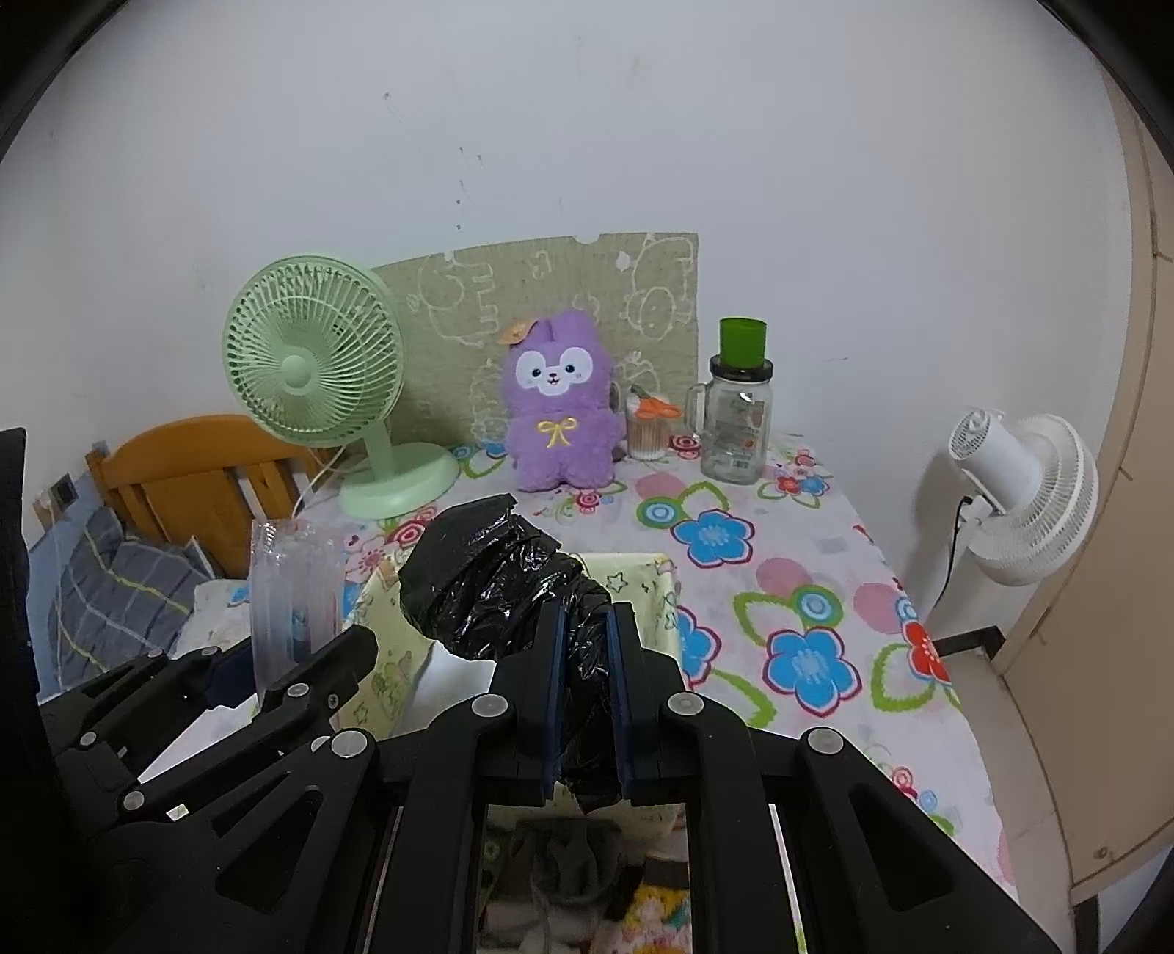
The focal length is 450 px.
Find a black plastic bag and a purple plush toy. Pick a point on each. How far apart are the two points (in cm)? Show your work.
Black plastic bag: at (478, 577), depth ≈ 12.8 cm
Purple plush toy: at (564, 432), depth ≈ 49.9 cm
Difference across the image ≈ 10.0 cm
Depth difference = 49.9 - 12.8 = 37.1 cm
Total distance = √(difference across the image² + depth difference²) = √(10.0² + 37.1²) = 38.4 cm
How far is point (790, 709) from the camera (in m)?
0.270
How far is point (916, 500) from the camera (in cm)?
67.1
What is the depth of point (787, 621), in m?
0.335
